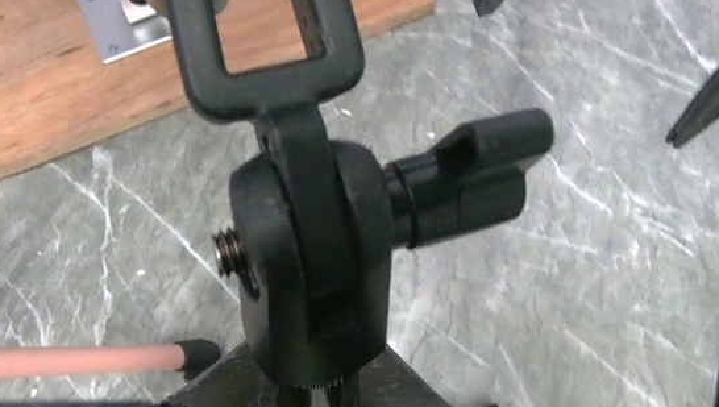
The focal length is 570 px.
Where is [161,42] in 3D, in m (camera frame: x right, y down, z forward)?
(-0.161, -0.130, 0.468)

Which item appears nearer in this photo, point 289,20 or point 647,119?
point 647,119

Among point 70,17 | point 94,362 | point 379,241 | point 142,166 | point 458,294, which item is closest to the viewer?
point 379,241

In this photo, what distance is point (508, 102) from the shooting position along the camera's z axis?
0.436 m

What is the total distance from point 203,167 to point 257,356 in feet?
1.139

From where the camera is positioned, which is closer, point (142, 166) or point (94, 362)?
point (94, 362)

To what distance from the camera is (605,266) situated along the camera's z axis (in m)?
0.357

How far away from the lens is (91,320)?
0.349 meters

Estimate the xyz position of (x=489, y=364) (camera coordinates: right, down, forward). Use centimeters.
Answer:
(7.5, 9.3, 32.5)

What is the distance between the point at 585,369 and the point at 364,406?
11.20 inches

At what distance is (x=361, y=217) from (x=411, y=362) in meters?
0.275

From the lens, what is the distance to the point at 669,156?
1.322 feet

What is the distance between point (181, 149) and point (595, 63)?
0.327 metres

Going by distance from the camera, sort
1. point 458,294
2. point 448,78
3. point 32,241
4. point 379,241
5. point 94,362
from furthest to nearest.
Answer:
point 448,78 → point 32,241 → point 458,294 → point 94,362 → point 379,241

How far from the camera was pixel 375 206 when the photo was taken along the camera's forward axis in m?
0.070

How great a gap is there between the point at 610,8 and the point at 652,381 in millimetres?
320

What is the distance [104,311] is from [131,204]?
81 mm

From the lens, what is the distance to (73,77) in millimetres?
451

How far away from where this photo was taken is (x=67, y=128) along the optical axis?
42.1cm

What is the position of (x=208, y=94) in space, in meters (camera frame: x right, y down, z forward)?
(-0.018, -0.013, 0.069)

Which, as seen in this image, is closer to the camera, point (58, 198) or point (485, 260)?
point (485, 260)

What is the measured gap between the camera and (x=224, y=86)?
69 millimetres

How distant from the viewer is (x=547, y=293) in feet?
1.144
